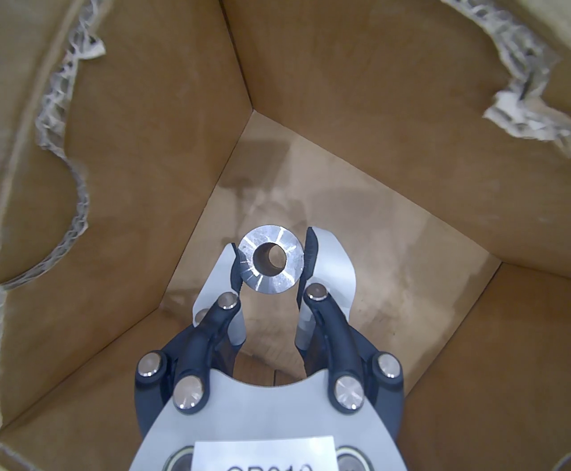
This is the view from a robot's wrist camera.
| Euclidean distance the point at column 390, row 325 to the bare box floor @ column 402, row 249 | 0.08 metres |
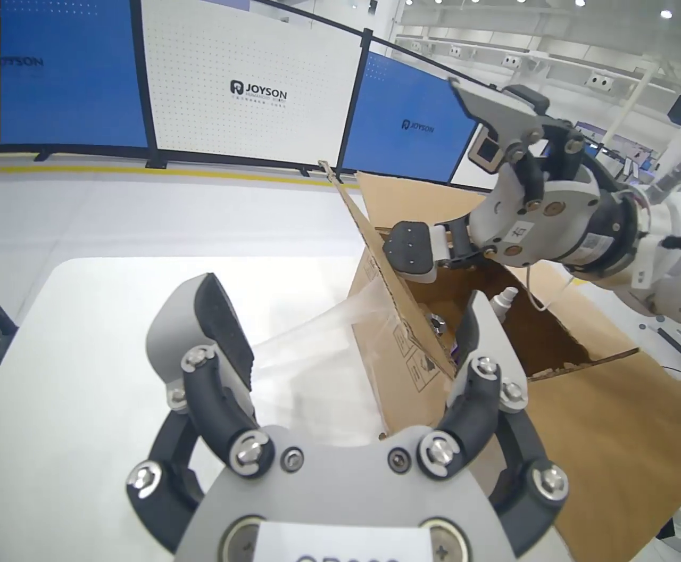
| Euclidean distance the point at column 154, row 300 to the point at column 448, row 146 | 3.11 metres |
